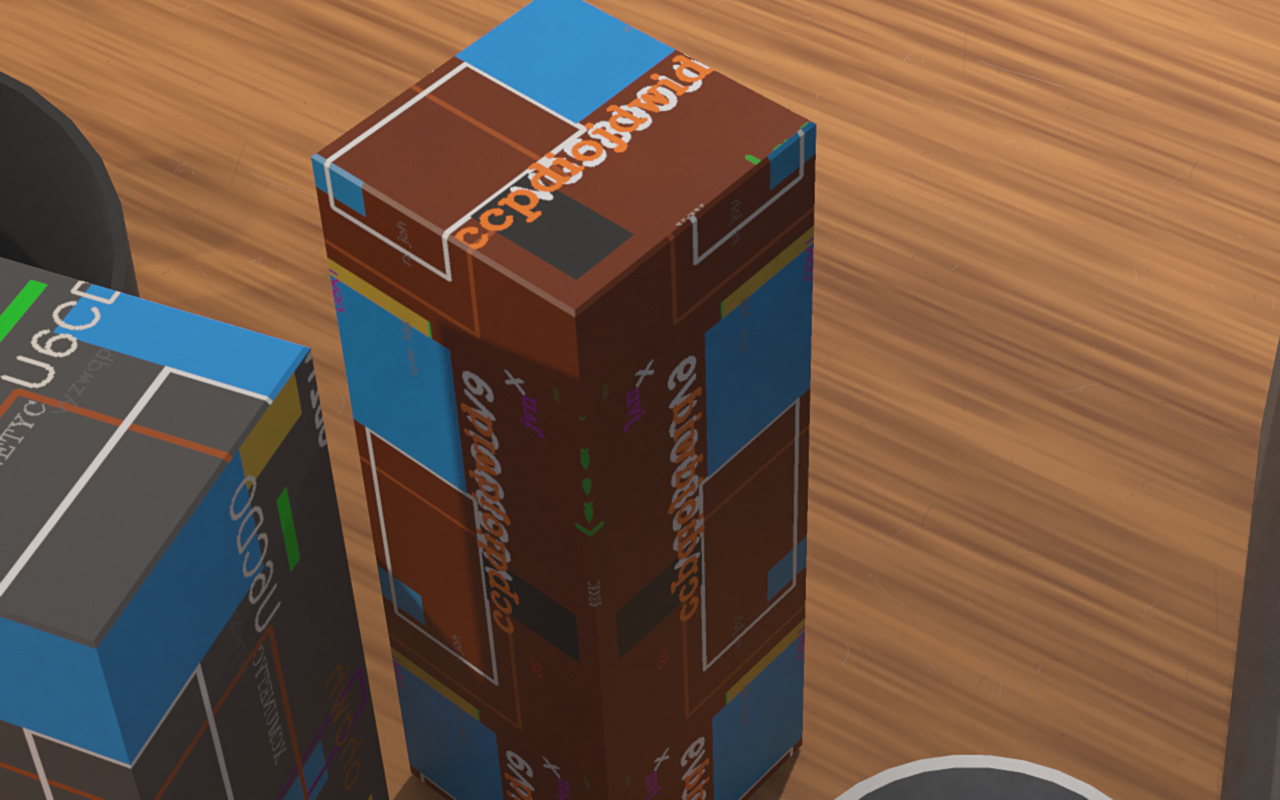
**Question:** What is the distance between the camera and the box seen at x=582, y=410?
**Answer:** 47.7 cm

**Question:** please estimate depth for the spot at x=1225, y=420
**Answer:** 70.7 cm

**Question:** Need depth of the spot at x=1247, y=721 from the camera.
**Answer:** 56.3 cm

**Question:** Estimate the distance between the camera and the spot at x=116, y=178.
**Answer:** 79.1 cm

